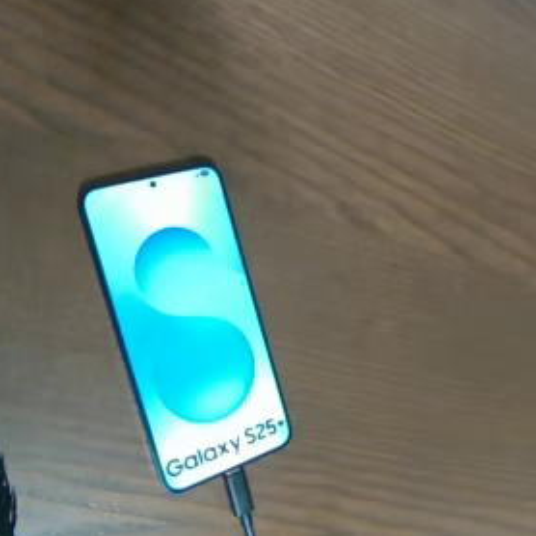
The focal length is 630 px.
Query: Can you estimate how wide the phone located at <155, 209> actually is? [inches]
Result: Looks like 2.8 inches.
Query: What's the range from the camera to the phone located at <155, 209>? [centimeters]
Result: Maybe 31.1 centimeters.
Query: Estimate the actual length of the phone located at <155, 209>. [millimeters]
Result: Around 160 millimeters, longest side.
